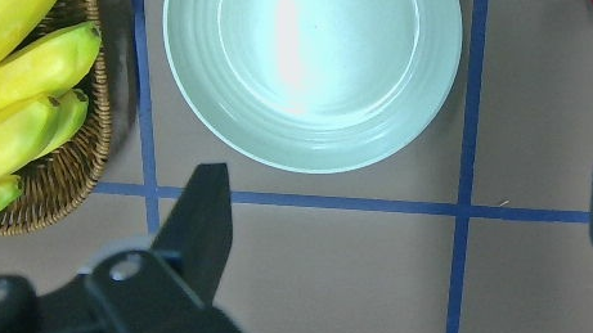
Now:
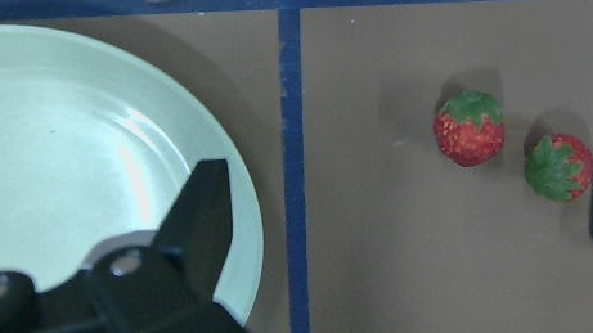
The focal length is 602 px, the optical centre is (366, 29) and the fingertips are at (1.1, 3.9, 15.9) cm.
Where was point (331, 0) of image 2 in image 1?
out of view
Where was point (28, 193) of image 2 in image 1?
[308, 6]
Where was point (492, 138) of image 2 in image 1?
out of view
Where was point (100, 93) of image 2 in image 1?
out of view
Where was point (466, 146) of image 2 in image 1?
out of view
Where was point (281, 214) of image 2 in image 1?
[467, 42]
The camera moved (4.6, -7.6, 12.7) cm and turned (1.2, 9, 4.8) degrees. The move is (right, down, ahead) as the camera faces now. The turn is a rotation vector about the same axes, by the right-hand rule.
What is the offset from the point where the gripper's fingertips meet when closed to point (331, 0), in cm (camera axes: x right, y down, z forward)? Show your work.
In image 1: out of view, so can't triangulate
Estimated depth ≈ 27.0 cm
Right of the camera = (x - centre x) * depth / focal length = (331 - 366) * 27.0 / 602 = -1.6 cm
Down from the camera = (y - centre y) * depth / focal length = (0 - 29) * 27.0 / 602 = -1.3 cm
Offset = (right, down, depth) - fingertips = (-1.6, -1.3, 27.0) - (1.1, 3.9, 15.9) = (-2.7, -5.2, 11.1) cm
Between the fingers? no
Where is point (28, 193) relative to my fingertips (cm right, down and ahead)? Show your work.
In image 1: (308, 6)
Lens distortion: small
Without the rotation = (308, 6) rotated by (-1.2, -9, -4.8) degrees = (209, 27)
Shift in x = 209 - 28 = 181 px
Pixels from centre = 209 - 366 = -157 px
Depth = (focal length * move right - pixels from centre * move ahead) / shift = (602 * 4.6 - (-157) * 12.7) / 181 = (2769.2 - (-1993.9)) / 181 = 4763.1 / 181 = 26.3 cm
Right of the camera = (x - centre x) * depth / focal length = (28 - 366) * 26.3 / 602 = -14.8 cm
Down from the camera = (y - centre y) * depth / focal length = (193 - 29) * 26.3 / 602 = 7.2 cm
Offset = (right, down, depth) - fingertips = (-14.8, 7.2, 26.3) - (1.1, 3.9, 15.9) = (-15.9, 3.3, 10.4) cm
Between the fingers? no
